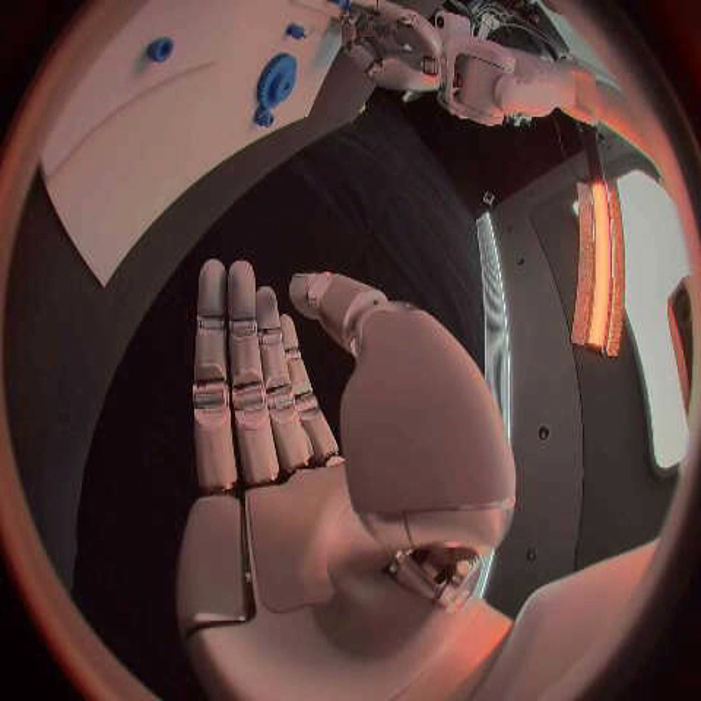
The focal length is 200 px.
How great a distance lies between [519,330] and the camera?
5.019 ft

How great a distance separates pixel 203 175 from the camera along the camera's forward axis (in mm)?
157

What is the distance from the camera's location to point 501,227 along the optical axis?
2.085 m

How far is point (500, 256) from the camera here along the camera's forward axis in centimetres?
202.2

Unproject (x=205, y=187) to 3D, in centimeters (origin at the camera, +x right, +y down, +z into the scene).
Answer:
(-17.0, -15.8, 17.3)

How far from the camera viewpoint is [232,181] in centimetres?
22.3

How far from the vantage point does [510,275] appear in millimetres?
1800

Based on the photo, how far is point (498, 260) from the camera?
2036 mm

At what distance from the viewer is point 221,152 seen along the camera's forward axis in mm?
158

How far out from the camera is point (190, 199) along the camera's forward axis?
160 mm

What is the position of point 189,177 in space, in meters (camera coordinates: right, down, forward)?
(-0.162, -0.143, 0.136)
